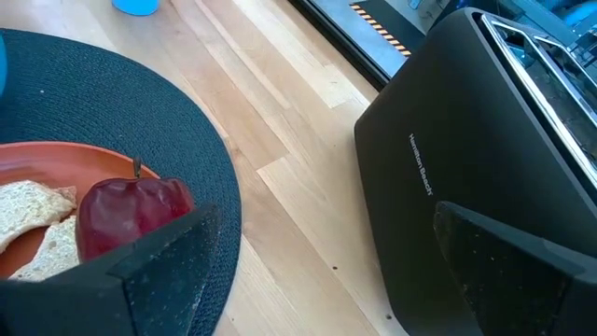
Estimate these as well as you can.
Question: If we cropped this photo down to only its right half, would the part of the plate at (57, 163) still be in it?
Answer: No.

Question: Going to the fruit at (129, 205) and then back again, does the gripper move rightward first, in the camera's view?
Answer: No.

